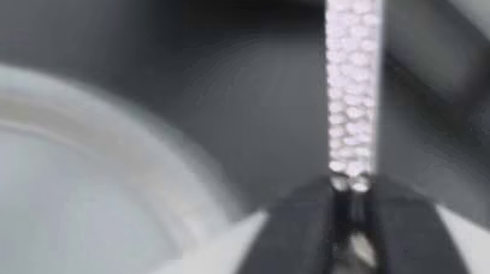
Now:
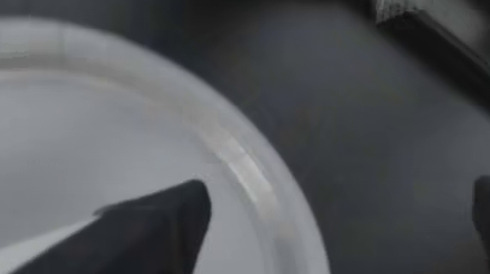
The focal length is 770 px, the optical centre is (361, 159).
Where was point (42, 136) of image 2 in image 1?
out of view
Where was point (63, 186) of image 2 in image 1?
[13, 251]
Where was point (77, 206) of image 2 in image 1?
[29, 273]
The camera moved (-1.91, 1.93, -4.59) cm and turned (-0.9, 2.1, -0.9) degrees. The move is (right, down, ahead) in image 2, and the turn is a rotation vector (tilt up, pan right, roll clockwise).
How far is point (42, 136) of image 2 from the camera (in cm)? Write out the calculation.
Match in image 1: out of view, so can't triangulate
Depth by eye ≈ 38.8 cm
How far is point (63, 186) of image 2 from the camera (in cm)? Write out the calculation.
Match in image 1: (13, 251)
Lens distortion: small
Without the rotation = (13, 251) rotated by (0.9, -2.1, 0.9) degrees = (-22, 234)
Disparity in x = -22 - 63 = -85 px
Pixels from centre = -22 - 361 = -383 px
Depth = (focal length * move right - pixels from centre * move ahead) / disparity = (770 * (-1.91) - (-383) * (-4.59)) / (-85) = (-1470.7 - 1757.97) / (-85) = -3228.67 / (-85) = 38.0 cm
